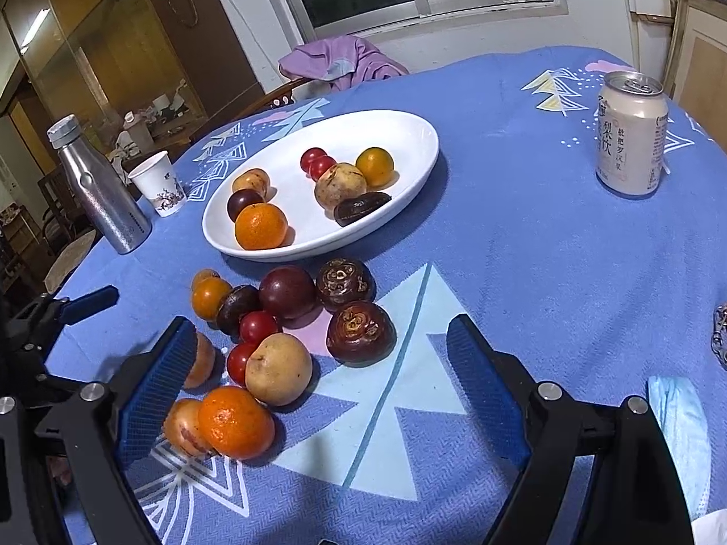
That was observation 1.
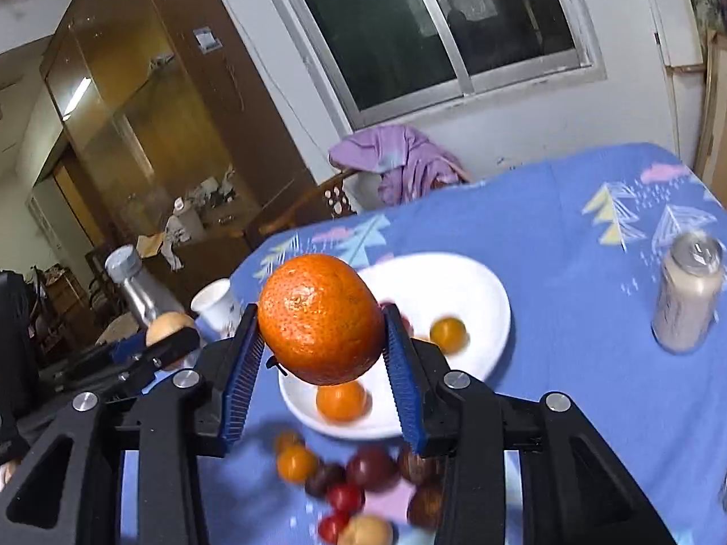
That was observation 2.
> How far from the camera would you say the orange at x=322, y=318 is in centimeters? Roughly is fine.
10cm
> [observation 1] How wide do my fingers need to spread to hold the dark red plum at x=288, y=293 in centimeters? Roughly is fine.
4cm
